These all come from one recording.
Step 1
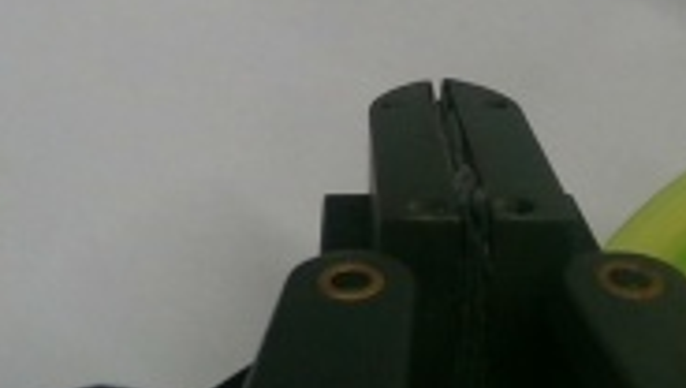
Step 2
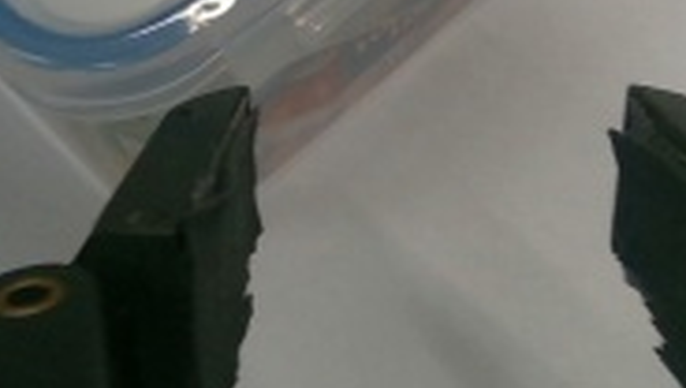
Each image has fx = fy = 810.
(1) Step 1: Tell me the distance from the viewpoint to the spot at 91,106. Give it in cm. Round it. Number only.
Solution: 17
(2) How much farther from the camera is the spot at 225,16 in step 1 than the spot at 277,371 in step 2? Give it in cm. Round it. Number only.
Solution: 3
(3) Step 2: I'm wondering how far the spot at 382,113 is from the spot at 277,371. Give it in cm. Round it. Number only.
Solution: 6
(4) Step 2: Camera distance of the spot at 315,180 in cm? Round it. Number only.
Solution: 16
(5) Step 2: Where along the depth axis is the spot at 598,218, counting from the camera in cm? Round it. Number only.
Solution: 16
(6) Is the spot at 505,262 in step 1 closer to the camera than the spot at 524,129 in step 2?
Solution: Yes
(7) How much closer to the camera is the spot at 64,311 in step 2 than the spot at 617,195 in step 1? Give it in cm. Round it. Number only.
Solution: 9
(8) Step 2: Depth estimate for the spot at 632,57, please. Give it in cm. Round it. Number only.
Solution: 17
